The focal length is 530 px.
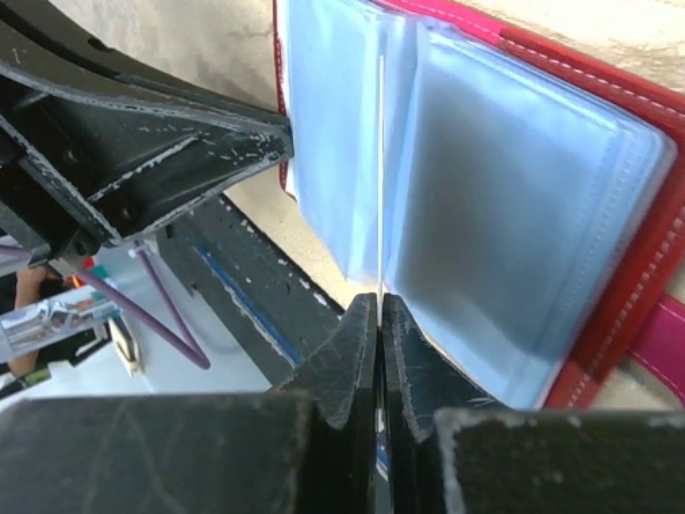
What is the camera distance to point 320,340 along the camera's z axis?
272 millimetres

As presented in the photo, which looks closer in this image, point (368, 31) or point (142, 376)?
point (368, 31)

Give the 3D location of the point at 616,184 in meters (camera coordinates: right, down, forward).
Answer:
(0.056, -0.015, 0.104)

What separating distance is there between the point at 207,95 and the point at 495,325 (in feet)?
0.45

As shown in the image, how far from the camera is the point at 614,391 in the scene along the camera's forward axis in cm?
13.5

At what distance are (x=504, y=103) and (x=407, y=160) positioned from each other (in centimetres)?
4.1

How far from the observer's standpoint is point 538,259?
128mm

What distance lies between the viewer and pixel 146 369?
2.644 ft

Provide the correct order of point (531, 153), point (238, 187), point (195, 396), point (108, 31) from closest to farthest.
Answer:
1. point (195, 396)
2. point (531, 153)
3. point (238, 187)
4. point (108, 31)

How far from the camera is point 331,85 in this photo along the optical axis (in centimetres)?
17.2

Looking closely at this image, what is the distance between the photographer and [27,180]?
205 millimetres

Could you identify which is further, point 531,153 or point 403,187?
point 403,187

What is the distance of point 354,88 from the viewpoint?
0.16 meters

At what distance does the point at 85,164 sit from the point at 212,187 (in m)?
0.05

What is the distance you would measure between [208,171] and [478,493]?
0.20m

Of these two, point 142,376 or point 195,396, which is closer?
point 195,396

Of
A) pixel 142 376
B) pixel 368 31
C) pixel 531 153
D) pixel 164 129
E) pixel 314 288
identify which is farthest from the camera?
pixel 142 376

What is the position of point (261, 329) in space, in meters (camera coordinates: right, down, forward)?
(-0.048, 0.043, 0.327)

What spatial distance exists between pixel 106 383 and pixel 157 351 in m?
2.50

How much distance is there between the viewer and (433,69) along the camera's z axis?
0.14m

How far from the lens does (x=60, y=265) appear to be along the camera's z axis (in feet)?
0.68

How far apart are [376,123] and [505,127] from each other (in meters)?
0.05

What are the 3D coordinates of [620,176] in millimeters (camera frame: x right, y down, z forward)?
(56, -16, 102)
